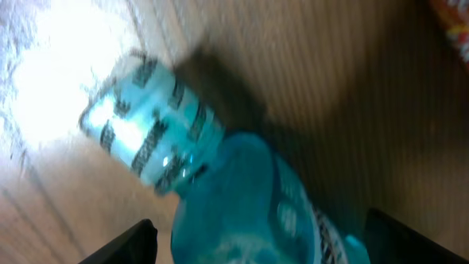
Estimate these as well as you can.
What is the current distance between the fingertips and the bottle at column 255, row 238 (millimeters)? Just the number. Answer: 19
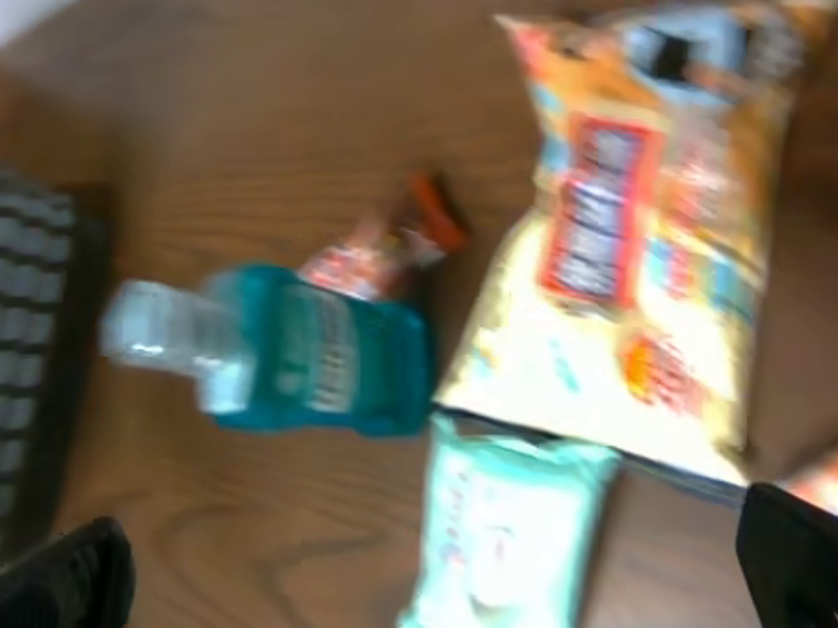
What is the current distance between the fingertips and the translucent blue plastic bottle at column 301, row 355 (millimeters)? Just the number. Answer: 170
